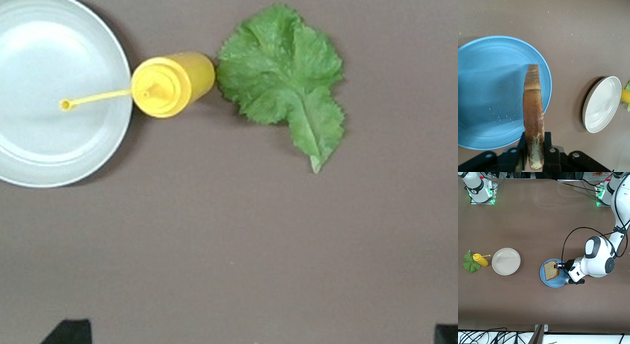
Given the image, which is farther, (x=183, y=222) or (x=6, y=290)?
(x=6, y=290)

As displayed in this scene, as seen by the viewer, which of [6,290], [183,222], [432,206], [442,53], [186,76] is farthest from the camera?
[6,290]

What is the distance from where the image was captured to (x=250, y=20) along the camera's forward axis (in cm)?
57.0

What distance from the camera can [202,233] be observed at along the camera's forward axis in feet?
2.10

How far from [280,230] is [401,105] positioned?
0.18 metres

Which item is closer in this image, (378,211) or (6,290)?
(378,211)

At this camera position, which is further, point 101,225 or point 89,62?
point 101,225

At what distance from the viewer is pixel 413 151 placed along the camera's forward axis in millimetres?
589

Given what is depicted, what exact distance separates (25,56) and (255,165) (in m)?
0.26

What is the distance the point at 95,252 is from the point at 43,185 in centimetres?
9.4

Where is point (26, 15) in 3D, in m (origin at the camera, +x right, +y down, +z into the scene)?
(-0.201, -0.157, 0.602)

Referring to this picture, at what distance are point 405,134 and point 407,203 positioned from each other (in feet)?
0.24

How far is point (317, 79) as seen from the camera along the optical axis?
0.57 meters

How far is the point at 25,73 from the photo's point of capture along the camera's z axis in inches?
24.44

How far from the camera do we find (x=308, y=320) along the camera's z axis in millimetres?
647

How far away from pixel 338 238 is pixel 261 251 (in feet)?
0.27

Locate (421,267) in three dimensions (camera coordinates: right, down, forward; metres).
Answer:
(0.206, 0.103, 0.615)

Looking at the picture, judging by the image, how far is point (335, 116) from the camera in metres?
0.58

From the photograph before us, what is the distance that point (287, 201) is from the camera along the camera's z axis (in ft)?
2.03

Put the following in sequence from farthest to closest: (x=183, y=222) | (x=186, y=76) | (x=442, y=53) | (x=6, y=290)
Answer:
(x=6, y=290), (x=183, y=222), (x=442, y=53), (x=186, y=76)

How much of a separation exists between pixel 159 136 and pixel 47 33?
15.1cm

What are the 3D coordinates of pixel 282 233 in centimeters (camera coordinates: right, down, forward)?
(5.8, 6.4, 62.8)

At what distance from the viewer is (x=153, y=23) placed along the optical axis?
0.60m
